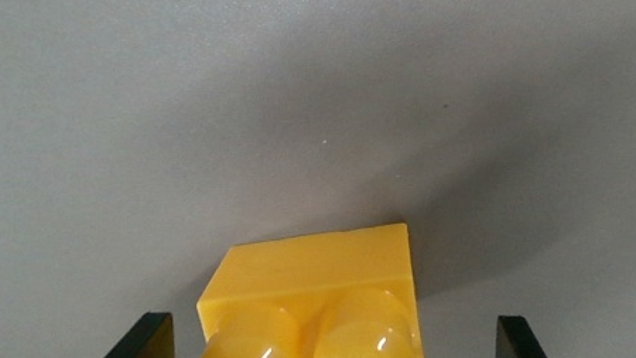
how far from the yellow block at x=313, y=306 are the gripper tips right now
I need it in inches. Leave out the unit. 0.7
